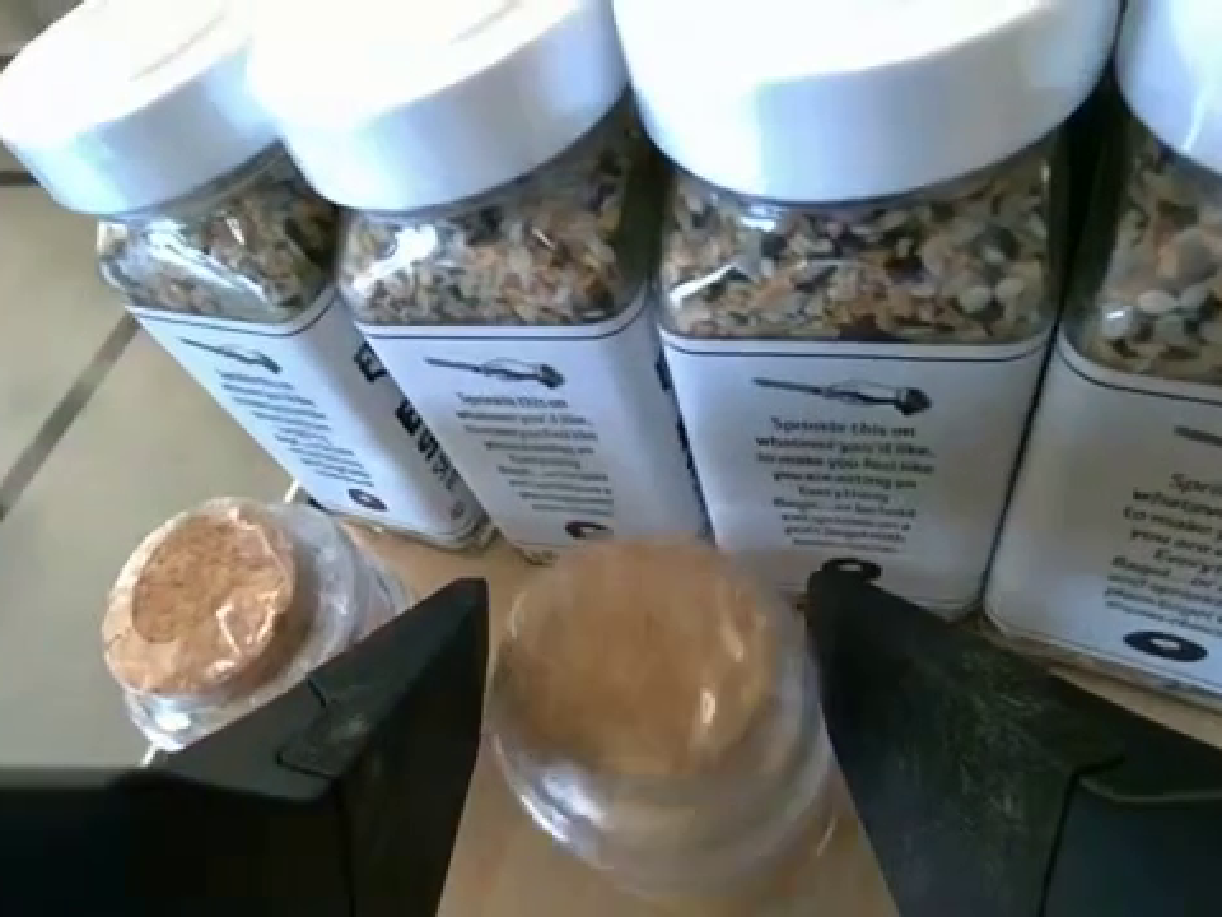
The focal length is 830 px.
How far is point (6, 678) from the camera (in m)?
1.318
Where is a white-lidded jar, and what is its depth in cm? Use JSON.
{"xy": [446, 103], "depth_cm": 7.6}
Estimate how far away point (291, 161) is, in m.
0.104
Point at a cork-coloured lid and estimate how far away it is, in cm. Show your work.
Pixel: (207, 622)
Edge pixels: (108, 658), (296, 557)
Apparent size = sqrt((296 - 108)^2 + (658 - 557)^2) = 213 px
True size ≈ 2.7 cm
Depth = focal length * true size / apparent size = 830 * 2.7 / 213 = 10.5 cm
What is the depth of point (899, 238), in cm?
7.5
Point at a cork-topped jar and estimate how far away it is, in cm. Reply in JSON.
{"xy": [248, 594], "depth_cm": 10.5}
